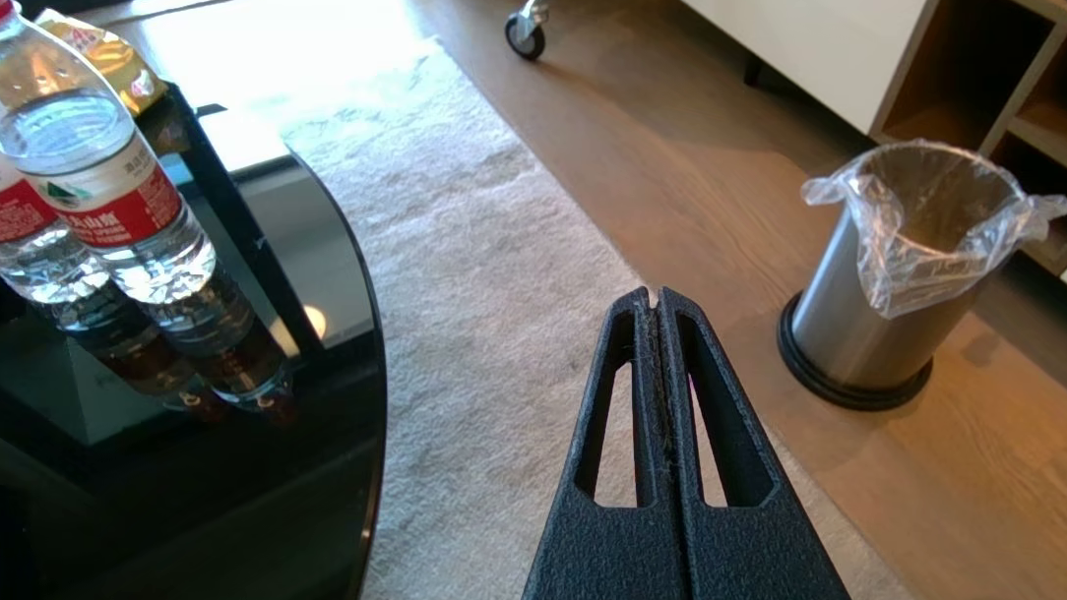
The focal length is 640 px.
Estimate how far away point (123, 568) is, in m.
0.349
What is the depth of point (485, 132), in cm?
127.5
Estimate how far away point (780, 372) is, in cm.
96.4
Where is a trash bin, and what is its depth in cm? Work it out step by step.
Pixel: (940, 215)
Endpoints: (792, 371), (974, 153)
Size in pixels = √((974 - 792)² + (371 - 153)²) = 284 px
Physical size ≈ 36.6 cm
Distance from the camera = focal length · physical size / size in pixels = 640 · 36.6 / 284 = 82.5 cm
